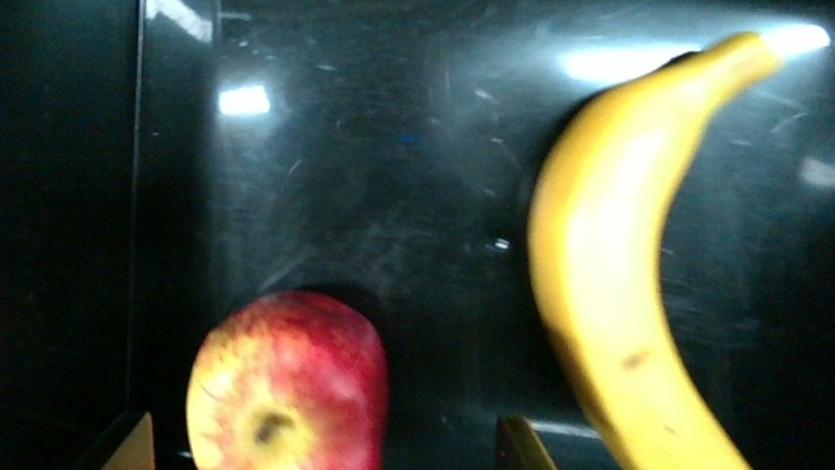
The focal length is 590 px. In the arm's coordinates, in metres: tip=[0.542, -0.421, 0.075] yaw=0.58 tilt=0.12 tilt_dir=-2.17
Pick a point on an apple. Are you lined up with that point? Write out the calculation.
Apple: at (290, 405)
Spot straight below the gripper: (329, 430)
Gap right in the image ≈ -0.012 m
Gap up in the image ≈ 0.008 m
Image right, in the arm's axes = (cos(yaw), sin(yaw)) = (cos(0.58), sin(0.58)) = (0.836, 0.548)
Image up, in the arm's axes = (-sin(yaw), cos(yaw)) = (-0.548, 0.836)
Move = gap right × image right + gap up × image up = -0.012 × (0.836, 0.548) + 0.008 × (-0.548, 0.836) = (-0.014, 0.000) m
New position = tip + move = (0.542, -0.421) + (-0.014, 0.000) = (0.528, -0.421) m
Distance to move = √((-0.014)² + 0.000²) = 0.014 m
Lined up (within 0.02 m)? 0.014 < 0.02, so yes
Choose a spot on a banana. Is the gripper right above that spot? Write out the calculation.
Banana: at (620, 312)
Spot straight below the gripper: (329, 430)
Gap right in the image ≈ 0.090 m
Gap up in the image ≈ 0.030 m
Image right, in the arm's axes = (cos(yaw), sin(yaw)) = (cos(0.58), sin(0.58)) = (0.836, 0.548)
Image up, in the arm's axes = (-sin(yaw), cos(yaw)) = (-0.548, 0.836)
Move = gap right × image right + gap up × image up = 0.090 × (0.836, 0.548) + 0.030 × (-0.548, 0.836) = (0.059, 0.074) m
New position = tip + move = (0.542, -0.421) + (0.059, 0.074) = (0.601, -0.347) m
Distance to move = √(0.059² + 0.074²) = 0.095 m
Lined up (within 0.02 m)? 0.095 ≥ 0.02, so no
